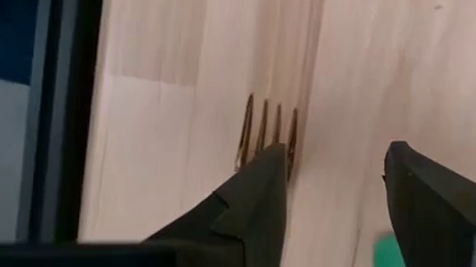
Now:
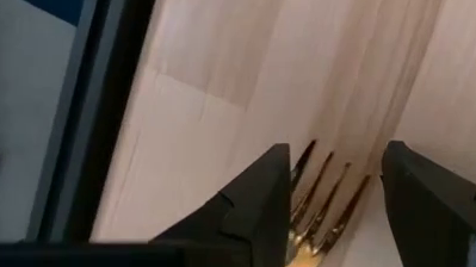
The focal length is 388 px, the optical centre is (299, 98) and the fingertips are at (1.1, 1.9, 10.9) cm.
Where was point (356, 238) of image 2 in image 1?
[299, 183]
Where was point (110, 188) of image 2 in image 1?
[88, 190]
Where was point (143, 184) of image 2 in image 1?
[119, 176]
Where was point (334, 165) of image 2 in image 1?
[270, 109]
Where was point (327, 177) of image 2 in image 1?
[268, 120]
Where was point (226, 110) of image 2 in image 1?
[178, 92]
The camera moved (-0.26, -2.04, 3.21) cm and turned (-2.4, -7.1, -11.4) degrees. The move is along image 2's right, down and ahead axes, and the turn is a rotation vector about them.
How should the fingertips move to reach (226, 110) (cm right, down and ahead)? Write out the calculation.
In image 1: (178, 92)
Lens distortion: small
Corrected for the turn = (178, 92) rotated by (2.4, 7.1, 11.4) degrees = (234, 58)
Shift in y = 58 - 110 = -52 px
Pixels from centre = 58 - 98 = -40 px
Depth = (focal length * move down - pixels from centre * move ahead) / shift = (388 * (-2.04) - (-40) * 3.21) / (-52) = (-791.52 - (-128.4)) / (-52) = -663.12 / (-52) = 12.8 cm
Right of the camera = (x - centre x) * depth / focal length = (226 - 299) * 12.8 / 388 = -2.4 cm
Down from the camera = (y - centre y) * depth / focal length = (110 - 98) * 12.8 / 388 = 0.4 cm
From the fingertips = (right, down, depth) - fingertips = (-2.4, 0.4, 12.8) - (1.1, 1.9, 10.9) = (-3.5, -1.5, 1.9) cm
Is that point where the fingertips would close? no
